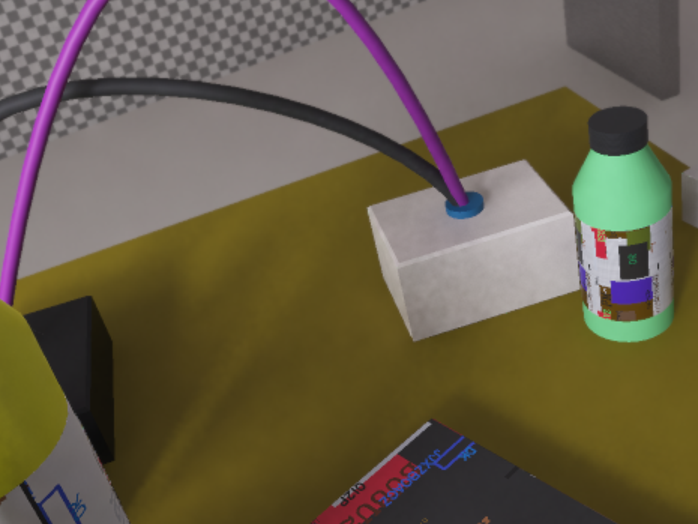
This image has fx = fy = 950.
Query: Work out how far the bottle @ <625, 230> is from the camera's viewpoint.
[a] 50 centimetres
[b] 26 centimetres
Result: [a]
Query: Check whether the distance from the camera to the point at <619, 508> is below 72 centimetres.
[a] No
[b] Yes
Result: [b]
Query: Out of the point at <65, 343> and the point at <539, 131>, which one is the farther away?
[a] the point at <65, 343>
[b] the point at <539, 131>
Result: [b]
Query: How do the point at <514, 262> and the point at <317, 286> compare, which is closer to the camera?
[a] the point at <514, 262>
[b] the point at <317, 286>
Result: [a]
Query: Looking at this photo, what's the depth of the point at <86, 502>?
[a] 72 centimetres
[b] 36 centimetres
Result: [b]
